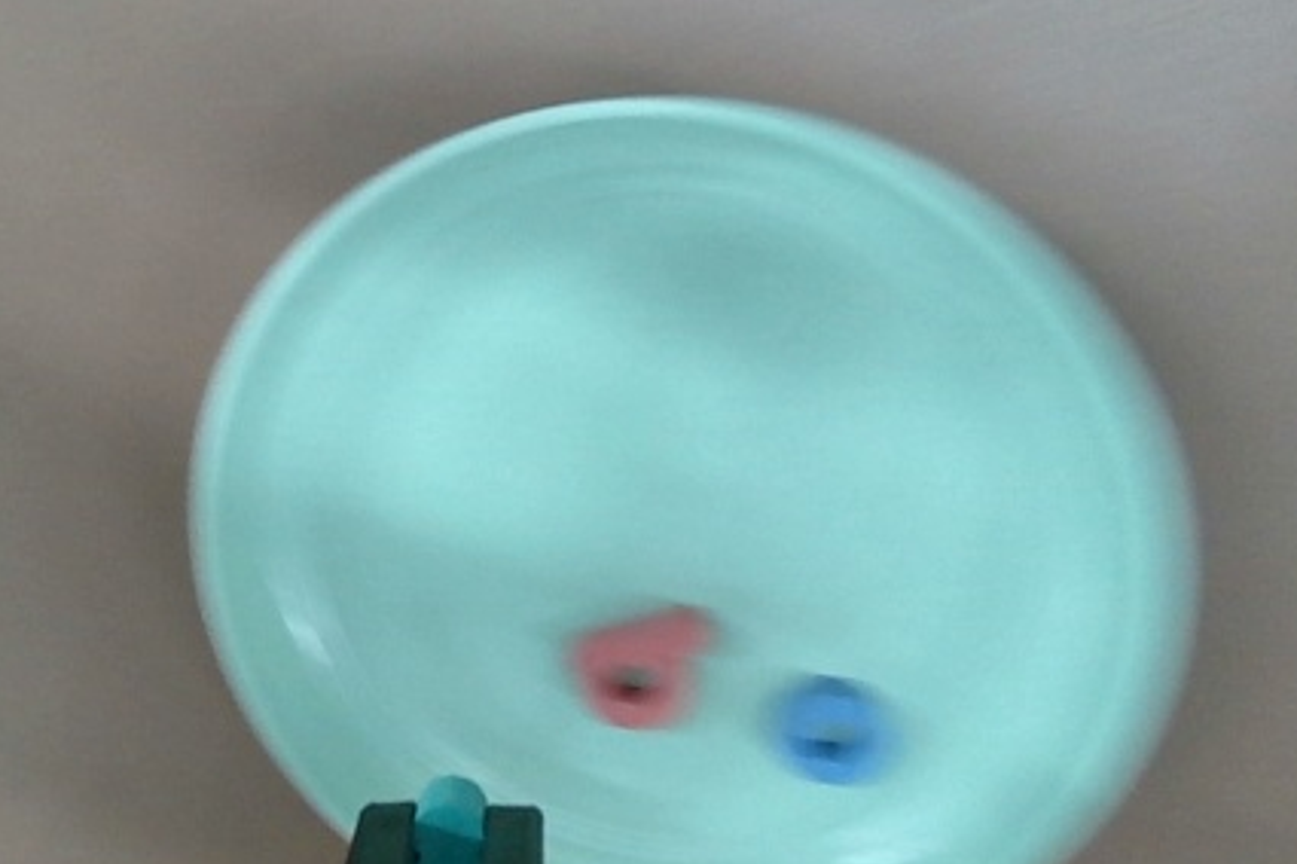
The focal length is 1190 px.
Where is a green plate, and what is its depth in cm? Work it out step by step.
Pixel: (611, 364)
Edges: (243, 323), (1160, 726)
Span in pixels = √((1160 - 243)² + (726 - 323)²) = 1002 px
True span ≈ 21.5 cm
Distance = focal length × true span / span in pixels = 1190 × 21.5 / 1002 = 25.5 cm
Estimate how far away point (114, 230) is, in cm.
27.0
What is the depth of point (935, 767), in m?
0.262
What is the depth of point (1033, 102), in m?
0.221
